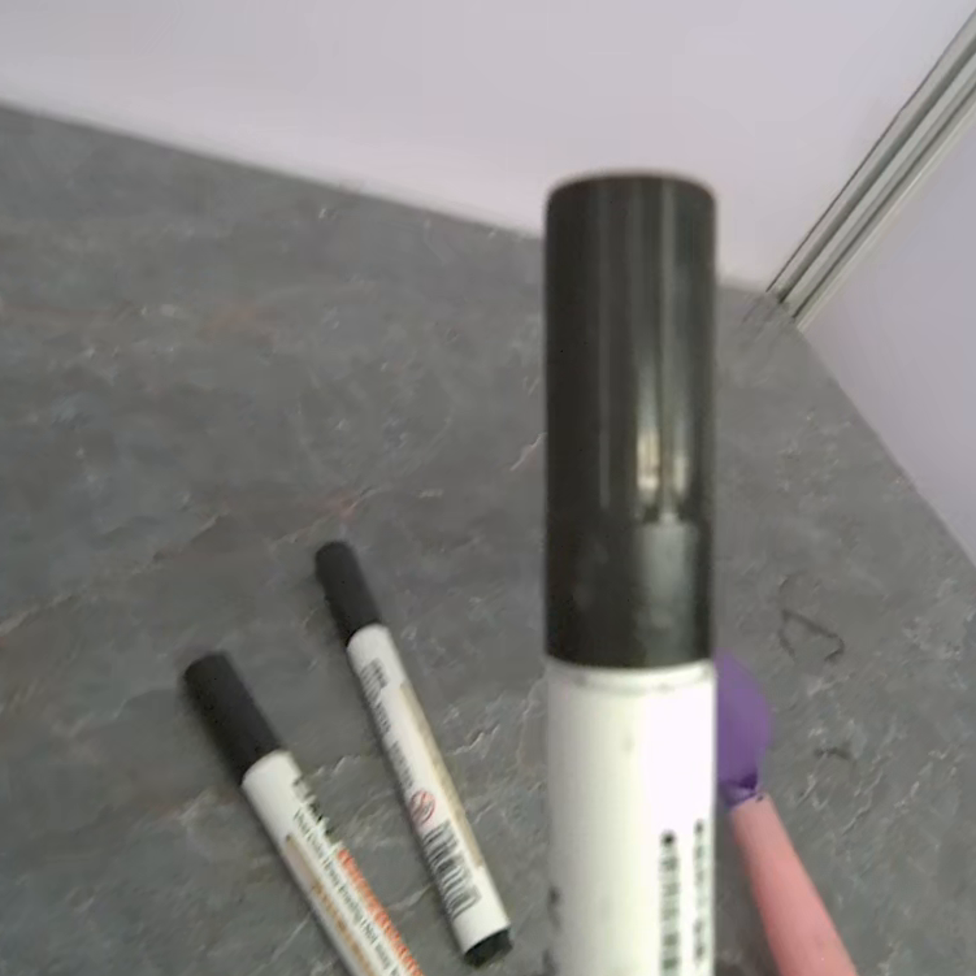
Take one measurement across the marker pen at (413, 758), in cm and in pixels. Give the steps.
Actual span ≈ 13.6 cm
Endpoints: (328, 543), (493, 957)
Span in the image = √((493 - 328)² + (957 - 543)²) = 446 px
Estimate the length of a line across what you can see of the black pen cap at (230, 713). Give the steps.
Actual span ≈ 3.3 cm
Endpoints: (198, 659), (258, 760)
Span in the image = √((258 - 198)² + (760 - 659)²) = 117 px
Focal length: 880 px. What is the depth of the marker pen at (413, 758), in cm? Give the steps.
Depth = focal length · actual span / span in the image = 880 · 13.6 / 446 = 26.8 cm
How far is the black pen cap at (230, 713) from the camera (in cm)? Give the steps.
Depth = focal length · actual span / span in the image = 880 · 3.3 / 117 = 24.8 cm
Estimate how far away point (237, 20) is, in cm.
40.7
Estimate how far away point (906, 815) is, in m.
0.402
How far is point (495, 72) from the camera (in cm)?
49.1
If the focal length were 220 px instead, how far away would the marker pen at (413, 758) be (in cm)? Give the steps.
Depth = focal length · actual span / span in the image = 220 · 13.6 / 446 = 6.7 cm
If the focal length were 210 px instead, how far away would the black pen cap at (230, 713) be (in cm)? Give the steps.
Depth = focal length · actual span / span in the image = 210 · 3.3 / 117 = 5.9 cm
